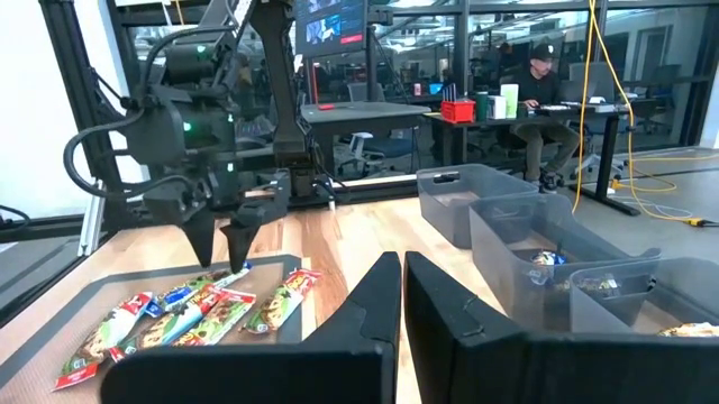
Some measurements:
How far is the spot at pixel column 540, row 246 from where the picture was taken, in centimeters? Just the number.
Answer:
53.2
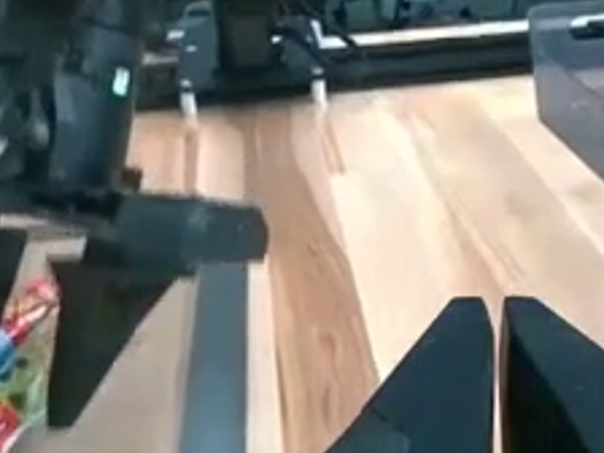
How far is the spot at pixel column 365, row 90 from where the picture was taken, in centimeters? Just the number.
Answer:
75.0
